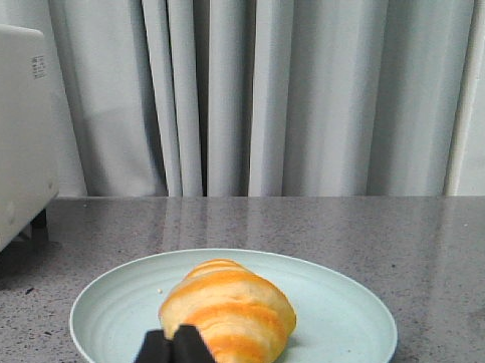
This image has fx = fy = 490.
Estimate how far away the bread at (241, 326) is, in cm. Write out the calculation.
Real size: about 7.3 cm
Edge pixels: (182, 281), (279, 355)
Size in pixels = sqrt((279 - 182)^2 + (355 - 281)^2) = 122 px
Depth = focal length * real size / size in pixels = 490 * 7.3 / 122 = 29.3 cm
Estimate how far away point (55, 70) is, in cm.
65.1
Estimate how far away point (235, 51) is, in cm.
64.5
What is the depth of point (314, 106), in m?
0.666
